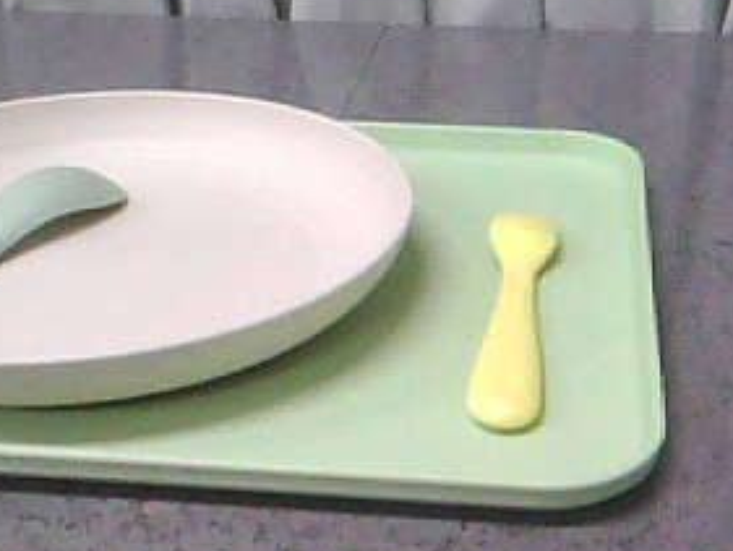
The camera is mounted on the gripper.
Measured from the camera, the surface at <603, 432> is 15 inches away.
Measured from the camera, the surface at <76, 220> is 20 inches away.
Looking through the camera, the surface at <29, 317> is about 17 inches away.
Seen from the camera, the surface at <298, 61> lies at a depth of 27 inches.
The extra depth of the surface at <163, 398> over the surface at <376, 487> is 2 inches.
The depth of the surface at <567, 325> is 17 inches.
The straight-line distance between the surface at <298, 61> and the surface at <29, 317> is 12 inches.
